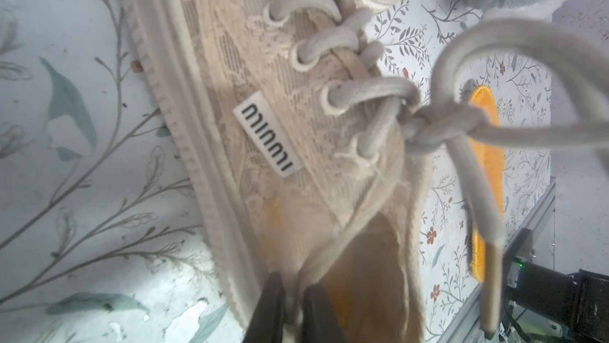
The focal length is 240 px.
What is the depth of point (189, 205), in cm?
11.3
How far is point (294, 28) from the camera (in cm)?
9.3
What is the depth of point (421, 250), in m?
0.229
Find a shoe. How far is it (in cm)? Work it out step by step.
Location: (267, 83)
Edges: (188, 172), (417, 89)
Size in pixels = sqrt((417 - 188)**2 + (172 - 89)**2) = 244 px
Real size ~ 9.7 cm
Distance = focal length * real size / size in pixels = 240 * 9.7 / 244 = 9.5 cm
